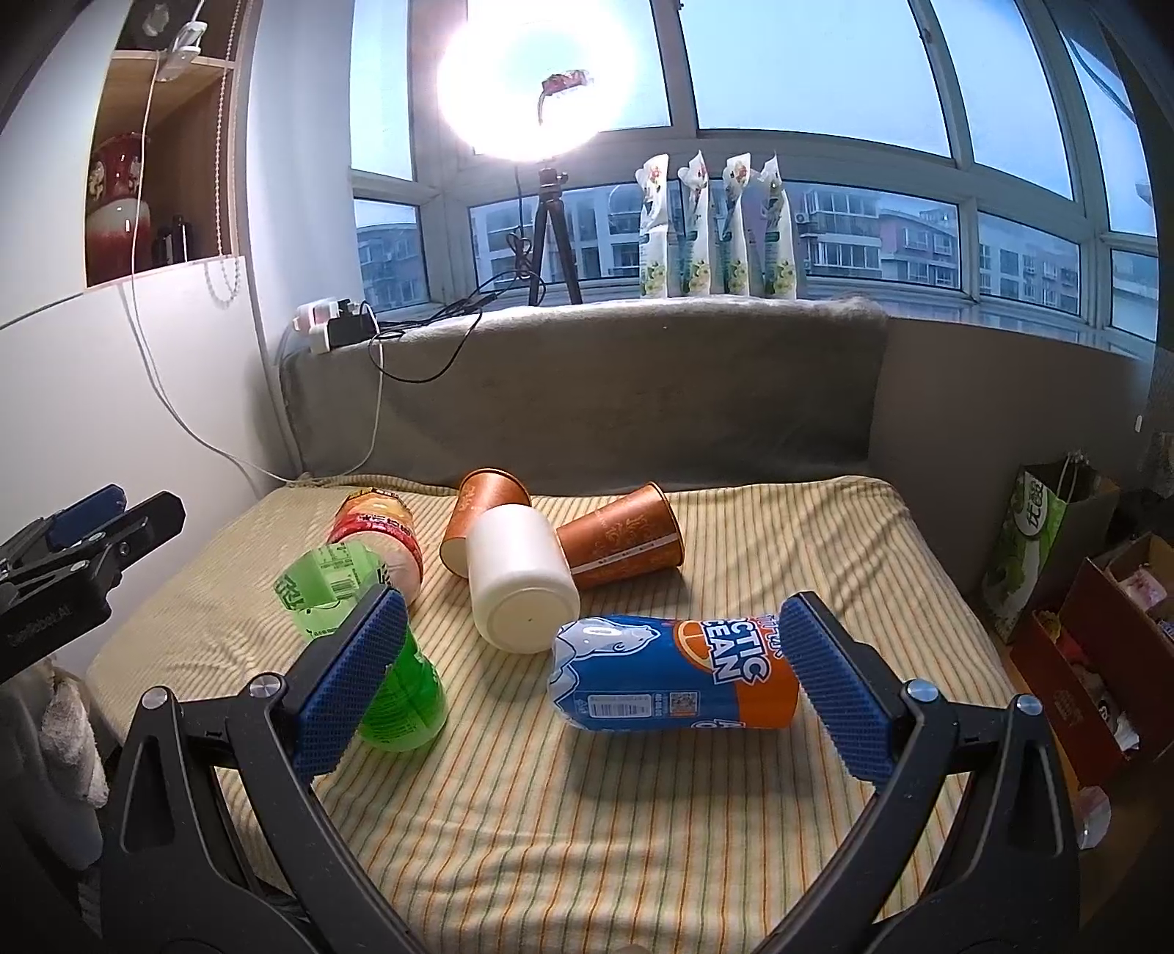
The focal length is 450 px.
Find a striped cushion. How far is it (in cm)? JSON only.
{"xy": [527, 833], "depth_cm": 16.3}
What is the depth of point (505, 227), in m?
1.180
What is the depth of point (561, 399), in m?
0.513
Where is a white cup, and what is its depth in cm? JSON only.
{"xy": [523, 591], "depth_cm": 26.0}
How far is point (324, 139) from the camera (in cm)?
60.8
